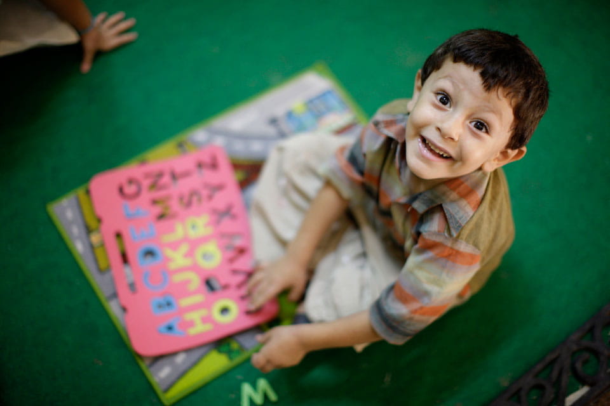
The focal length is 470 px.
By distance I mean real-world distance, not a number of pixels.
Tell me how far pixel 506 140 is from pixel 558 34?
0.83 m

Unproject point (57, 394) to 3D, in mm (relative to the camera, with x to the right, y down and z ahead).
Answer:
(-452, 350, 855)

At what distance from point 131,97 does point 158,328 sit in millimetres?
546

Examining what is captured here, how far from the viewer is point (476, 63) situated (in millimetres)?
539

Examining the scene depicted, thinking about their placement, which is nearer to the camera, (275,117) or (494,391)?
(494,391)

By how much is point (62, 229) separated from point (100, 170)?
15 cm

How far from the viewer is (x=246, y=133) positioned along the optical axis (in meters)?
1.06

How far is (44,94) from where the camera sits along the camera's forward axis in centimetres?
108

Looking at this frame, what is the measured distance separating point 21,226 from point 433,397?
891 millimetres

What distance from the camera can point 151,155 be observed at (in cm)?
103

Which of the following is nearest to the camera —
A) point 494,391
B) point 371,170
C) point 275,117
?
point 371,170

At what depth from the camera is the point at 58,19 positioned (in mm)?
1001

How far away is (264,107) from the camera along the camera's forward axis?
1.09 meters

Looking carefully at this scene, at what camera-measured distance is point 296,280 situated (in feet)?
2.87

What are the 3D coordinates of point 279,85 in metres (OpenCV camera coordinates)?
(-0.06, -0.28, 1.12)

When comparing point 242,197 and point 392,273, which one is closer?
point 392,273

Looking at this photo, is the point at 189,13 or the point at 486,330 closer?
the point at 486,330

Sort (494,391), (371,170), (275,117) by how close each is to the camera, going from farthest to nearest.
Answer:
(275,117) > (494,391) > (371,170)

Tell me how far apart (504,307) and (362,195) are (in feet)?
1.28

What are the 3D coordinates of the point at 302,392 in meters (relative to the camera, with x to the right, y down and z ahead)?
(0.00, 0.35, 0.87)

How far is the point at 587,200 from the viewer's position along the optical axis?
104 centimetres

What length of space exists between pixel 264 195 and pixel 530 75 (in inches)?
21.6

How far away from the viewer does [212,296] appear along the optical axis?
2.96ft
